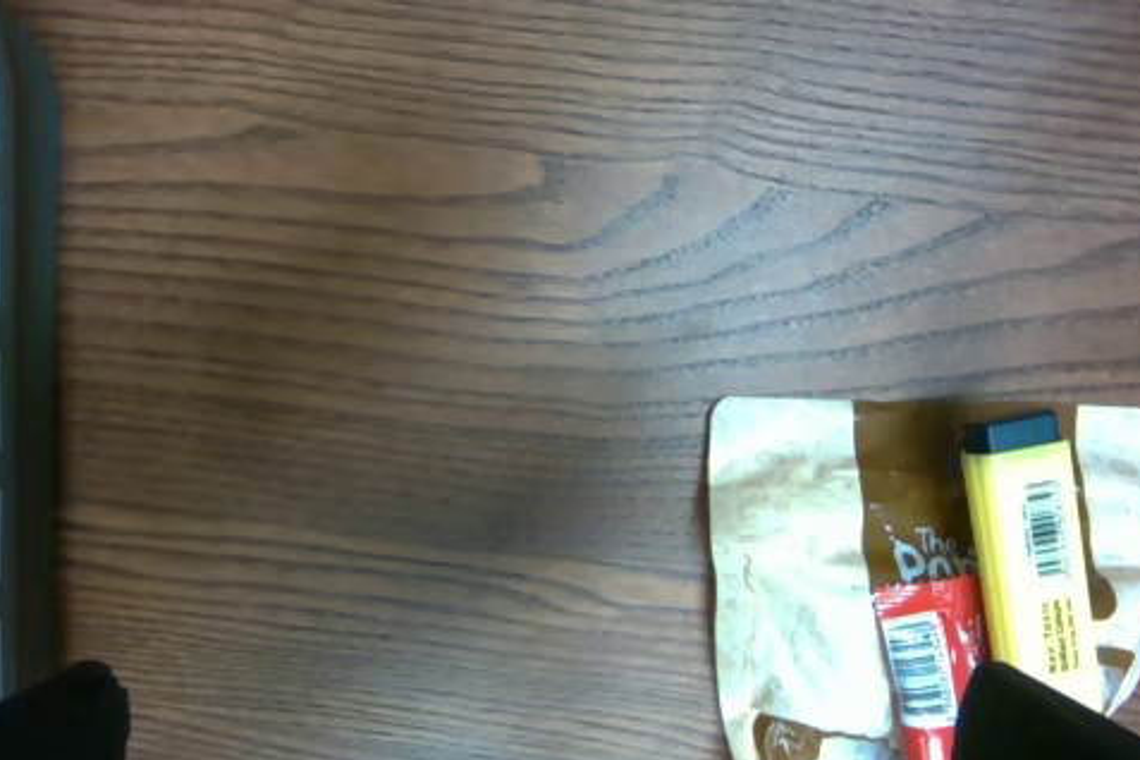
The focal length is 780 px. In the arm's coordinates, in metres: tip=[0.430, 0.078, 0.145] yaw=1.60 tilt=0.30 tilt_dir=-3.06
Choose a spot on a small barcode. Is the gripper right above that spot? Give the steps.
Small barcode: at (1043, 493)
Going straight down, the gripper lands at: (529, 462)
Error right in the picture ≈ 0.136 m
Error up in the picture ≈ 0.002 m
Picture right, in the arm's axes = (cos(yaw), sin(yaw)) = (cos(1.60), sin(1.60)) = (-0.029, 1.000)
Picture up, in the arm's axes = (-sin(yaw), cos(yaw)) = (-1.000, -0.029)
Move = error right * picture right + error up * picture up = 0.136 * (-0.029, 1.000) + 0.002 * (-1.000, -0.029) = (-0.006, 0.136) m
Target = tip + move = (0.430, 0.078) + (-0.006, 0.136) = (0.424, 0.214) m
Distance to move = sqrt((-0.006)^2 + 0.136^2) = 0.136 m
Lined up (within 0.02 m)? 0.136 >= 0.02, so no
